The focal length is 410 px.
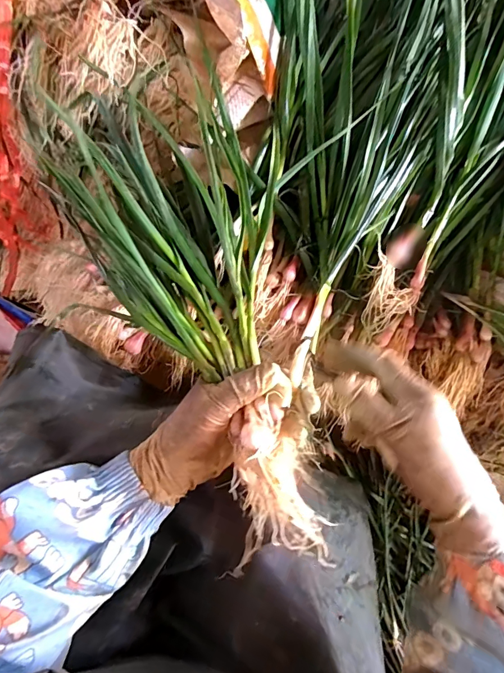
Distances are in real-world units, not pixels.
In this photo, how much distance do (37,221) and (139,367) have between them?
0.316 meters

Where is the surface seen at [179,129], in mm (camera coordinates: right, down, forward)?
(-81, -231, 457)

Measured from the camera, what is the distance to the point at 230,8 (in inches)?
15.02

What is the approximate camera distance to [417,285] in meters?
0.408

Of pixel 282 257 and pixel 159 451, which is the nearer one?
pixel 159 451

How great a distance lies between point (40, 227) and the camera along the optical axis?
2.034 feet

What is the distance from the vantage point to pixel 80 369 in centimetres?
42.6

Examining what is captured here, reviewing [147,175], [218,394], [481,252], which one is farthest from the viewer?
[481,252]

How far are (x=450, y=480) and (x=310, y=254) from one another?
24.0 cm

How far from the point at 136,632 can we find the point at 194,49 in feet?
1.762

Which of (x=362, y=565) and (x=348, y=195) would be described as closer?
(x=348, y=195)

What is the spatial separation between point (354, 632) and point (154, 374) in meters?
0.342

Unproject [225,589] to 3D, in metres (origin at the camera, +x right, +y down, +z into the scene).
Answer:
(-0.022, 0.208, 0.336)

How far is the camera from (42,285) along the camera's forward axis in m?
0.500

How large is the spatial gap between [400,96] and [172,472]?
410mm

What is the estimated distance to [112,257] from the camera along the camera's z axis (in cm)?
32.9

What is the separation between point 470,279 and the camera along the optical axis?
1.445 feet

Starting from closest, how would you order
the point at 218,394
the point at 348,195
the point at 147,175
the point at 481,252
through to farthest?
the point at 218,394 → the point at 147,175 → the point at 348,195 → the point at 481,252

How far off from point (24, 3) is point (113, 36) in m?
0.112

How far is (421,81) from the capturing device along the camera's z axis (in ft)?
1.341

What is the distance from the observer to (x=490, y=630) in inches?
9.76

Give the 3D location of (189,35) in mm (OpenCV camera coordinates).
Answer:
(-62, -299, 405)

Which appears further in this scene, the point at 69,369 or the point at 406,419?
the point at 69,369
